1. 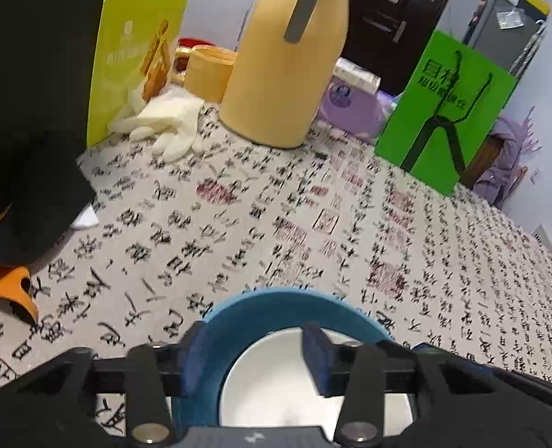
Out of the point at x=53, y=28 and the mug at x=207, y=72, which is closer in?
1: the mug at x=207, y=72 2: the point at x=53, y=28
2: the point at x=53, y=28

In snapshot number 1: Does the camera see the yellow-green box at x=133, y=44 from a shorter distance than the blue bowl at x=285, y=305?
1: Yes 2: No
2: No

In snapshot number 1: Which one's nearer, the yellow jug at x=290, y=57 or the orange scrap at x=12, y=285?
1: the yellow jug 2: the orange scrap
2: the orange scrap

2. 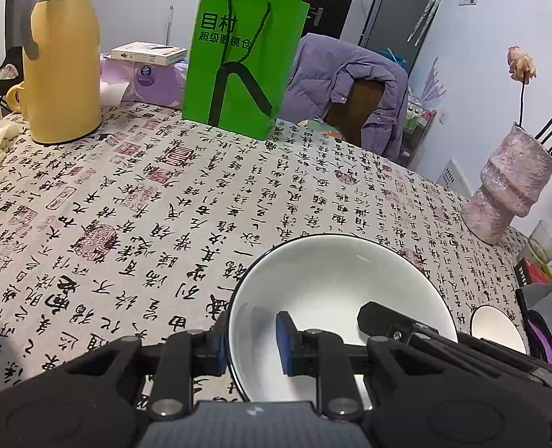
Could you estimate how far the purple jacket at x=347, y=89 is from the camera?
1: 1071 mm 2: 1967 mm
1: 1071 mm

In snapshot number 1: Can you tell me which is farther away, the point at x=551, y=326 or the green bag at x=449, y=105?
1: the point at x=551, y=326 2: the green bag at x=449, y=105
2: the green bag at x=449, y=105

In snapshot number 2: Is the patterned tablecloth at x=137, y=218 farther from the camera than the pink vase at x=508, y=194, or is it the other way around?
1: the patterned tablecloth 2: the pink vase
2: the pink vase

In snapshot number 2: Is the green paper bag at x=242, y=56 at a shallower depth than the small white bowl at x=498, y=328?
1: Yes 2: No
2: No

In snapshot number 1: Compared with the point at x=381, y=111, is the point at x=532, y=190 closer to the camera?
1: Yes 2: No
2: No

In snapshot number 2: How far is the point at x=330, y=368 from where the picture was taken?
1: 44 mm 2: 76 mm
2: 76 mm

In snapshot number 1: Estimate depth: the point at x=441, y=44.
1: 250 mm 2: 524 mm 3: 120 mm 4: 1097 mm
2: 524 mm

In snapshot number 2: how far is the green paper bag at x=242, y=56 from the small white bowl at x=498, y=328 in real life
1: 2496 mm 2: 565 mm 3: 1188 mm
2: 565 mm

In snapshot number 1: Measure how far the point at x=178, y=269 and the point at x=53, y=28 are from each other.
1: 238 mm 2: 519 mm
1: 238 mm

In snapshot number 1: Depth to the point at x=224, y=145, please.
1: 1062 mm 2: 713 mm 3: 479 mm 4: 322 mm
3: 479 mm

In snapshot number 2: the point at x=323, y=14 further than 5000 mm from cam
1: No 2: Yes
1: No

